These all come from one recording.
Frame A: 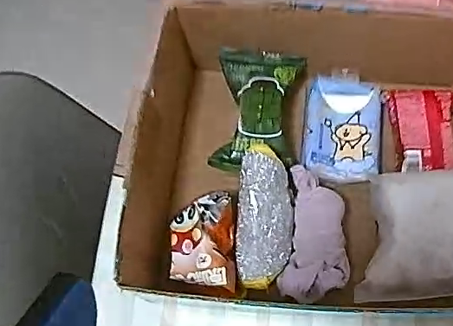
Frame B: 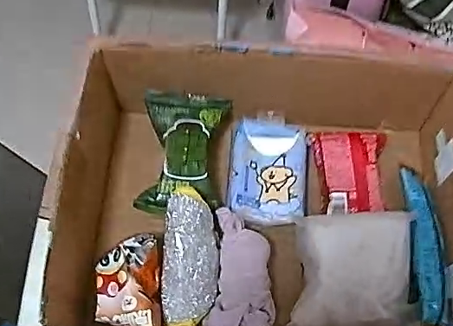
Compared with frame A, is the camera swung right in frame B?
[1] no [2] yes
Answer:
2
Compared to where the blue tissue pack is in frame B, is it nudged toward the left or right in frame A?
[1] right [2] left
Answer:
1
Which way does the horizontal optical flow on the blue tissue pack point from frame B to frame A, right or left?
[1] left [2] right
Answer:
2
